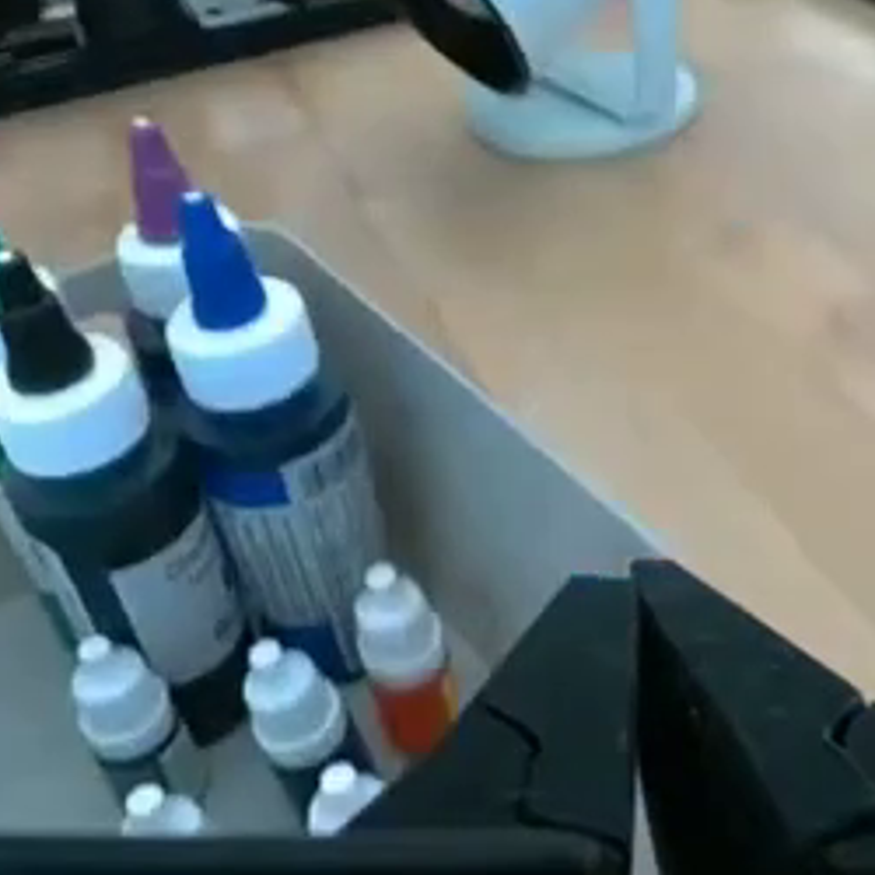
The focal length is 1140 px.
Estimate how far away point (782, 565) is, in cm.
28.5
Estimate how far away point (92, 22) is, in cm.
60.3
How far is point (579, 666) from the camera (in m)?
0.080
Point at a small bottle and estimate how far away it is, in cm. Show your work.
Position in the image: (299, 722)
Edge pixels: (256, 739), (338, 693)
Apparent size = √((338 - 256)² + (739 - 693)²) = 94 px
Real size ≈ 1.7 cm
Distance = focal length · real size / apparent size = 1140 · 1.7 / 94 = 20.6 cm
